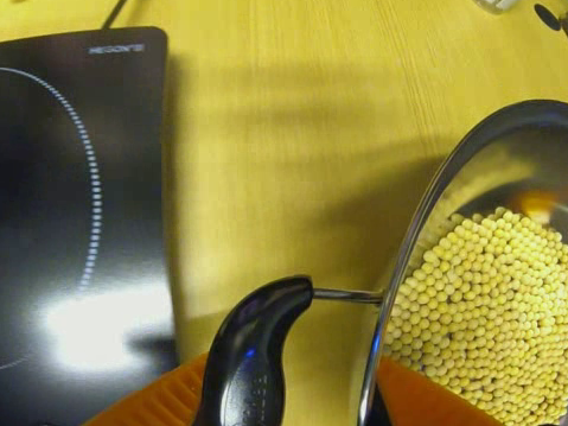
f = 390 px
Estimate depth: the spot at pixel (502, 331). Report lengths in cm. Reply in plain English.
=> The spot at pixel (502, 331) has a depth from the camera of 18.3 centimetres.
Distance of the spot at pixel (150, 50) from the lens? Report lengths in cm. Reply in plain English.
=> The distance between the lens and the spot at pixel (150, 50) is 22.1 centimetres.
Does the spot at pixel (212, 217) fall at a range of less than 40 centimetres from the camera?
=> yep
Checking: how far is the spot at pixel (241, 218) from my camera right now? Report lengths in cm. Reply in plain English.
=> The spot at pixel (241, 218) is at a depth of 26.3 centimetres.
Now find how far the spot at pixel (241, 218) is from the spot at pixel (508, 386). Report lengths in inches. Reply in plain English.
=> Between the spot at pixel (508, 386) and the spot at pixel (241, 218), the distance is 8.5 inches.
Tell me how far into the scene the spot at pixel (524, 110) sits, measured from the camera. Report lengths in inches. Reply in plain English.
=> The spot at pixel (524, 110) is at a depth of 5.9 inches.
